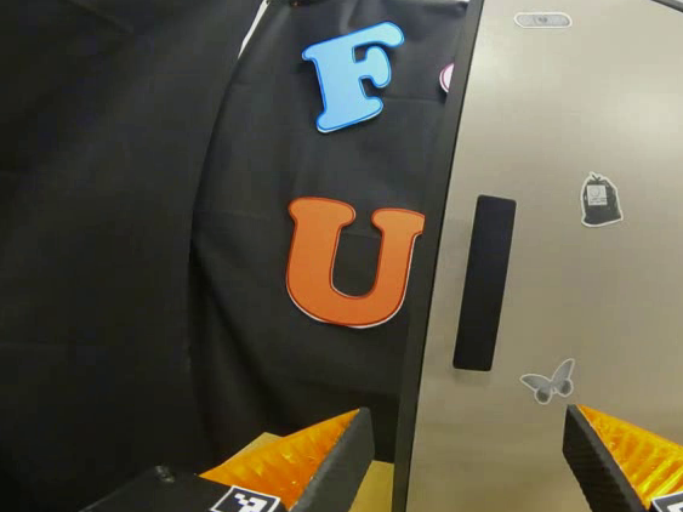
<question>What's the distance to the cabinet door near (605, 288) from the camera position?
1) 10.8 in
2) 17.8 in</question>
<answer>1</answer>
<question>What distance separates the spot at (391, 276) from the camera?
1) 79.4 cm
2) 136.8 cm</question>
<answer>1</answer>
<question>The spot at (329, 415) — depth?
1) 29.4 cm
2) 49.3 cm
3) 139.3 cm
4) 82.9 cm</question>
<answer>4</answer>
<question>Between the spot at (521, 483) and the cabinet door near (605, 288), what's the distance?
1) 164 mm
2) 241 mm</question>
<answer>2</answer>
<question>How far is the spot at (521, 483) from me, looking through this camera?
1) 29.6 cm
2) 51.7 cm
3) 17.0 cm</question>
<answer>1</answer>
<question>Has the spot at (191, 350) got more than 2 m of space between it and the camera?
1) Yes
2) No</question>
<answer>2</answer>
